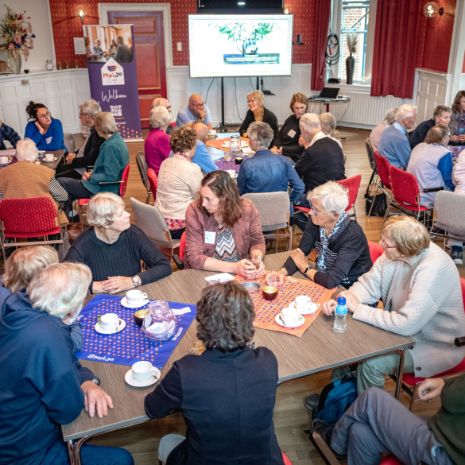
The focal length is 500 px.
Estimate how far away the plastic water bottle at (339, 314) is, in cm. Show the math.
Endpoints: (342, 296), (339, 332)
Actual span: about 17.6 cm
Span in the image = sqrt((342 - 339)^2 + (332 - 296)^2) = 36 px
Depth = focal length * actual span / span in the image = 500 * 17.6 / 36 = 244.4 cm
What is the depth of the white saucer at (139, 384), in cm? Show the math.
Endpoints: (124, 379), (160, 375)
Actual span: about 15.1 cm
Span in the image = sqrt((160 - 124)^2 + (379 - 375)^2) = 36 px
Depth = focal length * actual span / span in the image = 500 * 15.1 / 36 = 209.7 cm
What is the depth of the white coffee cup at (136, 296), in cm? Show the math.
Endpoints: (125, 296), (147, 296)
Actual span: about 11.7 cm
Span in the image = 147 - 125 = 22 px
Depth = focal length * actual span / span in the image = 500 * 11.7 / 22 = 265.9 cm
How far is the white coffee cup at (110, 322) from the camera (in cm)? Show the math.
Endpoints: (98, 322), (119, 322)
Actual span: about 9.8 cm
Span in the image = 119 - 98 = 21 px
Depth = focal length * actual span / span in the image = 500 * 9.8 / 21 = 233.3 cm
